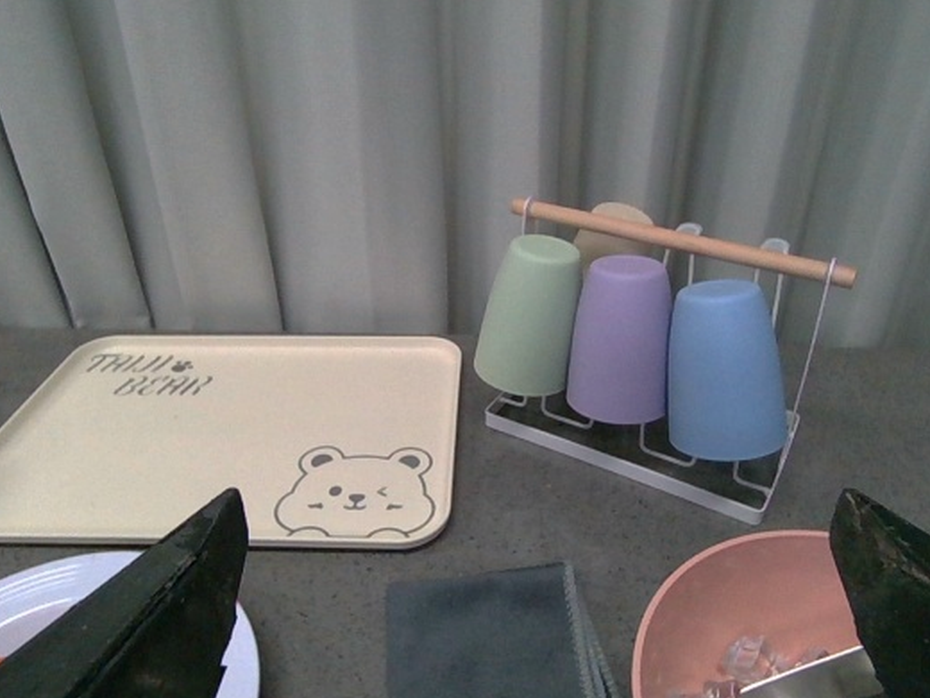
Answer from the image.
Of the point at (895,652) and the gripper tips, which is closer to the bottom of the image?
The point at (895,652) is closer to the bottom edge than the gripper tips.
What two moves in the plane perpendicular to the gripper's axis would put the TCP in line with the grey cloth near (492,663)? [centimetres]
Go 0.6 centimetres to the right and 28.9 centimetres down.
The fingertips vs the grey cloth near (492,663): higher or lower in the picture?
In the picture, the fingertips appear higher than the grey cloth near (492,663).
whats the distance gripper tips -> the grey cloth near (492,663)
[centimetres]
Looks like 34.2 centimetres.
